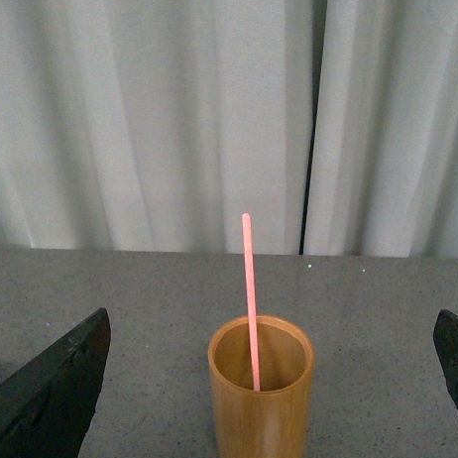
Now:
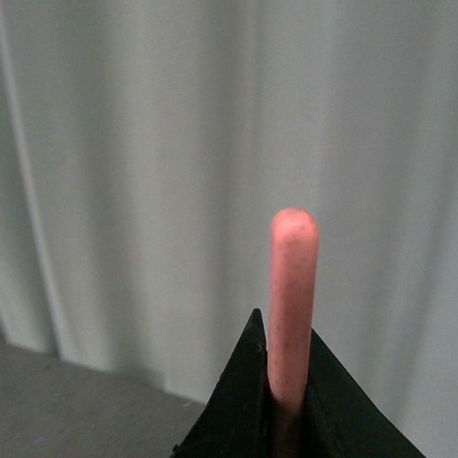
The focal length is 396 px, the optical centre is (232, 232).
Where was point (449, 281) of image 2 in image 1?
[204, 88]
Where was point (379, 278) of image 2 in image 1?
[153, 93]
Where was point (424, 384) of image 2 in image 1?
[210, 186]
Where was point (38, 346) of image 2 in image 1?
out of view
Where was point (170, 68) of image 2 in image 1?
out of view
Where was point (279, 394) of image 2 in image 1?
on the gripper
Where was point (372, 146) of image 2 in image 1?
out of view
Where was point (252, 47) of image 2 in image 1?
out of view
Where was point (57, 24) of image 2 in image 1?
out of view
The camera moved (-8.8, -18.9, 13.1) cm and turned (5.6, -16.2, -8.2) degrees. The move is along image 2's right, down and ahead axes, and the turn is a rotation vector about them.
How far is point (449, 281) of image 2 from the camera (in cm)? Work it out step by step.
Same point in image 1: (204, 88)
Lens distortion: small
With the camera's turn undone = (204, 88) rotated by (-5.6, 16.2, 8.2) degrees = (334, 133)
Disparity in y = 133 - 281 = -148 px
Pixels from centre = 133 - 232 = -99 px
Depth = (focal length * move down - pixels from centre * move ahead) / disparity = (396 * (-18.9) - (-99) * 13.1) / (-148) = (-7484.4 - (-1296.9)) / (-148) = -6187.5 / (-148) = 41.8 cm
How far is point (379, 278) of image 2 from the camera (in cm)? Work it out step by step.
Same point in image 1: (153, 93)
Lens distortion: small
With the camera's turn undone = (153, 93) rotated by (-5.6, 16.2, 8.2) degrees = (284, 135)
Disparity in y = 135 - 278 = -143 px
Pixels from centre = 135 - 232 = -97 px
Depth = (focal length * move down - pixels from centre * move ahead) / disparity = (396 * (-18.9) - (-97) * 13.1) / (-143) = (-7484.4 - (-1270.7)) / (-143) = -6213.7 / (-143) = 43.5 cm
